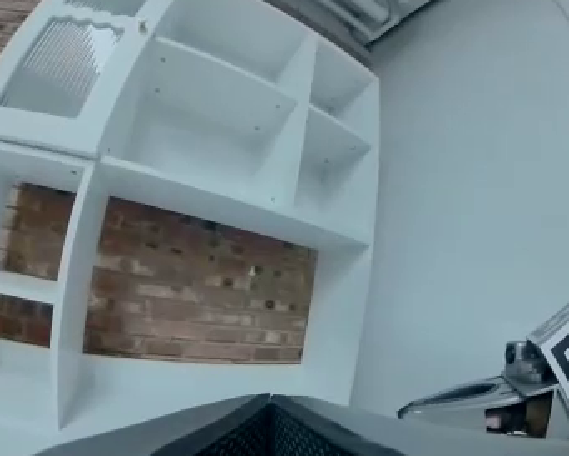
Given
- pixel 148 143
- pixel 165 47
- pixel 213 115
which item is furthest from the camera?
pixel 213 115

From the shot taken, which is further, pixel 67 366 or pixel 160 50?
pixel 160 50

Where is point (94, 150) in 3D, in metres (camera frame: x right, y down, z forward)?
(-0.327, -0.146, 0.375)

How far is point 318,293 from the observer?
0.850 m

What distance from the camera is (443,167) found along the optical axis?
923 mm

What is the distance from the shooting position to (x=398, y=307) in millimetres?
914

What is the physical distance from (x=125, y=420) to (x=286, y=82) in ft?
3.343

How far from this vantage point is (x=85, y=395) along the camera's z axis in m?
0.408

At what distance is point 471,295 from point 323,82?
919 millimetres

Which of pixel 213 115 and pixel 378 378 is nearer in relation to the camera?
pixel 213 115

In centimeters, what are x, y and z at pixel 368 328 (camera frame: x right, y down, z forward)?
(36.5, 42.3, 99.6)

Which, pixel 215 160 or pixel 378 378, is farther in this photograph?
pixel 378 378

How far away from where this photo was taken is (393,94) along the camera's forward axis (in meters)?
1.252

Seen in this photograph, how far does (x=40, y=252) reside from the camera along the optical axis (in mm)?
524

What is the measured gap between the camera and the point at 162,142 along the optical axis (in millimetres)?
683

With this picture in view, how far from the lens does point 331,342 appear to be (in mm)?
734

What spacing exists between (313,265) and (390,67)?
122.7 centimetres

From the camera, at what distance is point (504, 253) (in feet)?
2.138

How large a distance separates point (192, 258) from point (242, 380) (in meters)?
0.413

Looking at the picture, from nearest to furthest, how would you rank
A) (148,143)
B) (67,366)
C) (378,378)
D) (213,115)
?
(67,366)
(148,143)
(213,115)
(378,378)

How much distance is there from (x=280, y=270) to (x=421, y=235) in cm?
56.7

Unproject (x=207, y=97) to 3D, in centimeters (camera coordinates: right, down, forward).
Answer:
(-21.2, -37.4, 67.1)

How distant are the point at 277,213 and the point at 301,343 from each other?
60.7cm
